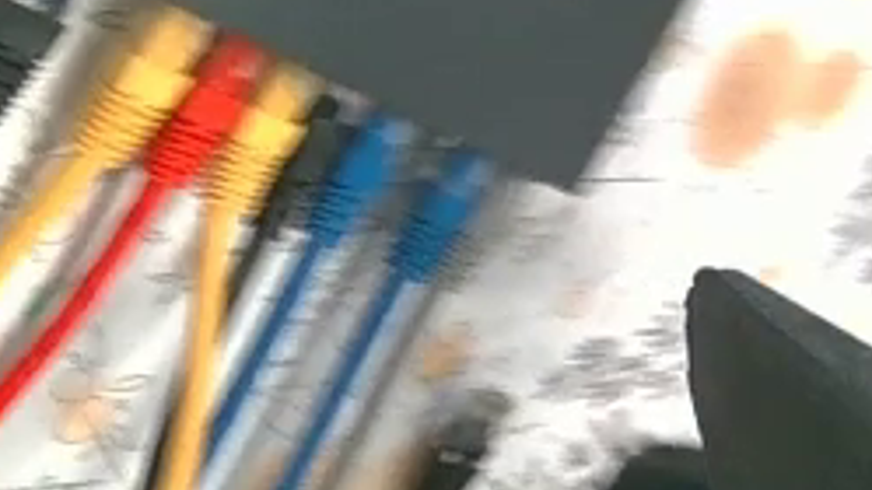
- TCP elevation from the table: 12 cm.
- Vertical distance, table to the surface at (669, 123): 0 cm.
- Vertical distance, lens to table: 22 cm.
